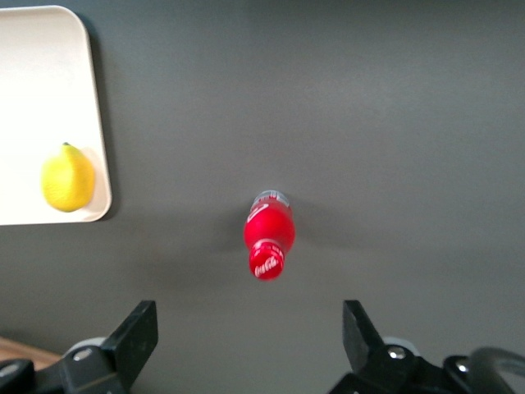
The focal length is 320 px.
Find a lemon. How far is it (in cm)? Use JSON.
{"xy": [67, 177], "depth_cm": 37.7}
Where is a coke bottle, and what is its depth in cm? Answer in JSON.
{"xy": [268, 234], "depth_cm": 27.0}
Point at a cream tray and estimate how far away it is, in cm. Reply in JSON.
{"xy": [49, 81], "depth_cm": 39.4}
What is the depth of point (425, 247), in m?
0.425
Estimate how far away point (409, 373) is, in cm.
8.6
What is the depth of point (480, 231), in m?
0.419
